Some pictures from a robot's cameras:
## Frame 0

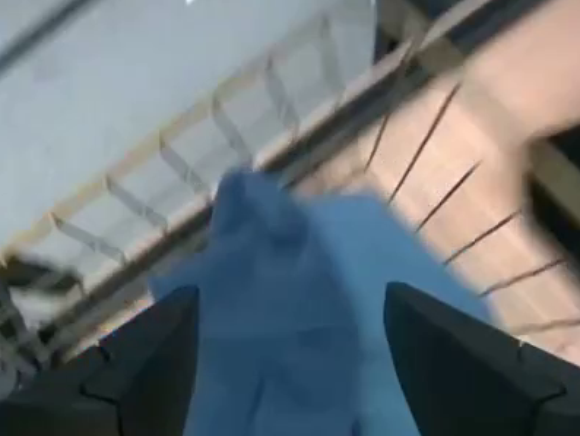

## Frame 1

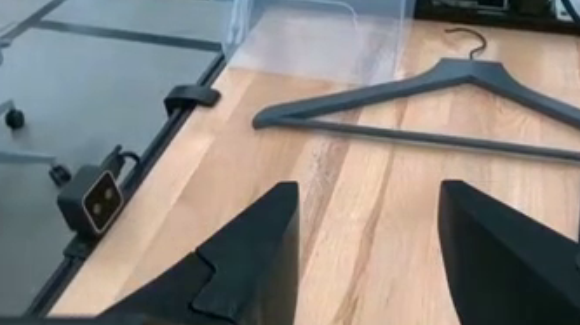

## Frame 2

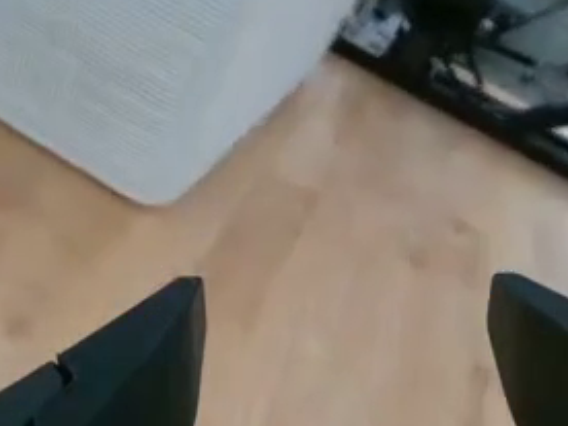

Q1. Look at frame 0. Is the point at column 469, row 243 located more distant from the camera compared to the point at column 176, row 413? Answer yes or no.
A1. yes

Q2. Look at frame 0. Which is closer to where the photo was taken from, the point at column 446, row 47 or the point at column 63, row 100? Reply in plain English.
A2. Closer: the point at column 446, row 47

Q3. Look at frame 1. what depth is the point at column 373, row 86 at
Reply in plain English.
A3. Approximately 64.5 cm.

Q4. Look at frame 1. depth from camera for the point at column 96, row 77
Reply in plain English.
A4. About 231.7 cm from the camera.

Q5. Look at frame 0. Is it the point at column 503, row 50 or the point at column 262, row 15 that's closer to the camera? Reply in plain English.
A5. The point at column 503, row 50 is nearer.

